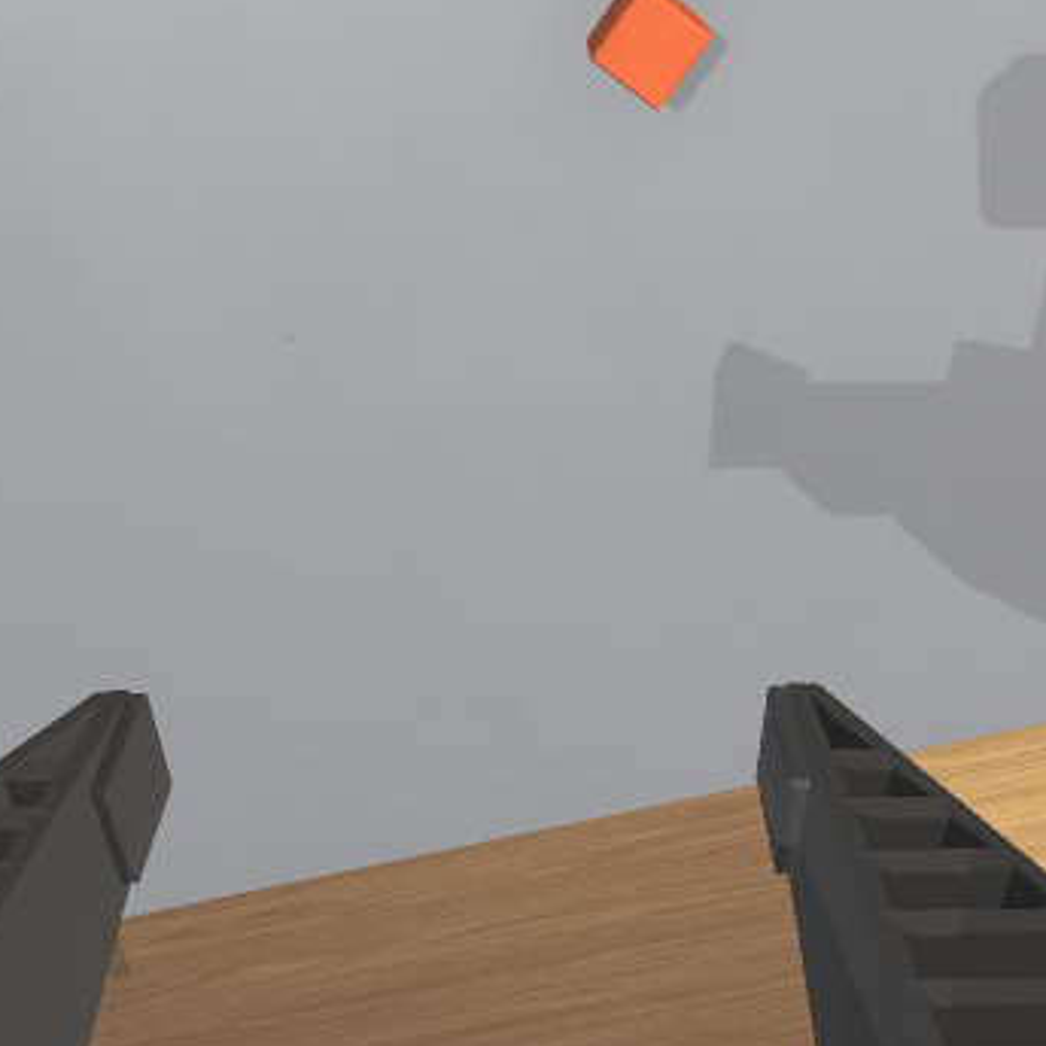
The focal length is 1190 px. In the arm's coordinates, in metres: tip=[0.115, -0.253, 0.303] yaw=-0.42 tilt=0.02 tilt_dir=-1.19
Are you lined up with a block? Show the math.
Block: at (646, 38)
Where the gripper would land: (501, 46)
Gap right in the image ≈ 0.044 m
Gap up in the image ≈ 0.009 m
Image right, in the arm's axes = (cos(yaw), sin(yaw)) = (cos(-0.42), sin(-0.42)) = (0.913, -0.408)
Image up, in the arm's axes = (-sin(yaw), cos(yaw)) = (0.408, 0.913)
Move = gap right × image right + gap up × image up = 0.044 × (0.913, -0.408) + 0.009 × (0.408, 0.913) = (0.044, -0.010) m
Target = tip + move = (0.115, -0.253) + (0.044, -0.010) = (0.159, -0.263) m
Length of the move = √(0.044² + (-0.010)²) = 0.045 m
Lined up (within 0.02 m)? 0.045 ≥ 0.02, so no
